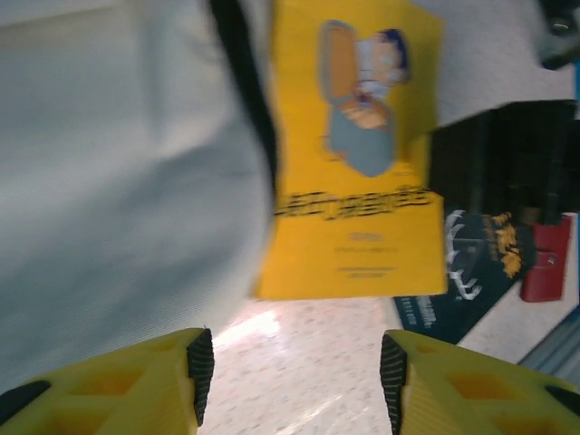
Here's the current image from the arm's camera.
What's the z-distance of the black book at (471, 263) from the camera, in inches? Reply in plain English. The camera is separated from the black book at (471, 263) by 12.7 in.
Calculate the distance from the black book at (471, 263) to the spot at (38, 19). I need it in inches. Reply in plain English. Between the black book at (471, 263) and the spot at (38, 19), the distance is 13.6 in.
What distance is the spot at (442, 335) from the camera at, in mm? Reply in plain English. The spot at (442, 335) has a depth from the camera of 307 mm.
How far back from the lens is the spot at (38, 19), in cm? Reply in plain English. The distance from the camera to the spot at (38, 19) is 13.6 cm.
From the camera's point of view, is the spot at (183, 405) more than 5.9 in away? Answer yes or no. no
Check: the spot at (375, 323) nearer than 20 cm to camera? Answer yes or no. no
